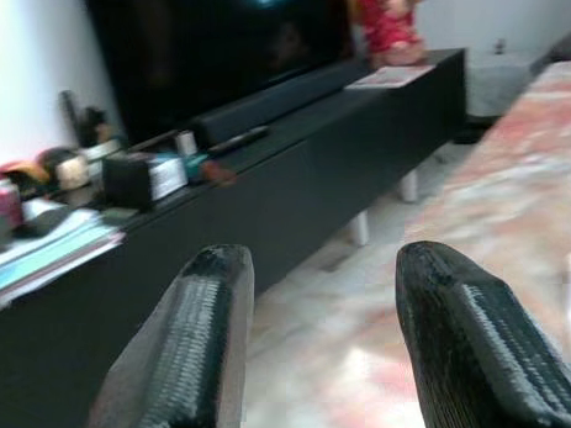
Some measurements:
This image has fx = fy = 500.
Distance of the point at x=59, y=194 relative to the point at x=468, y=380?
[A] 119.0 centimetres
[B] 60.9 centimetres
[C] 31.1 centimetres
A
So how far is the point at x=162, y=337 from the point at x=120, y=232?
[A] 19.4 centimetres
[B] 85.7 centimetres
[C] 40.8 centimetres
B
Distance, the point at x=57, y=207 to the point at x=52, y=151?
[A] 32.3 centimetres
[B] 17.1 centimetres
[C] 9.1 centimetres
A
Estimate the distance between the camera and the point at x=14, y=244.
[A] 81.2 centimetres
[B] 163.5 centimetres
A
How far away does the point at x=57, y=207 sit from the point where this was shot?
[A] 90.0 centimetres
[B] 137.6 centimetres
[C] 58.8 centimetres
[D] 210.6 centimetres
A
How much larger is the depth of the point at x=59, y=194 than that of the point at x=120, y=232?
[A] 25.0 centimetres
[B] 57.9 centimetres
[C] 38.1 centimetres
A
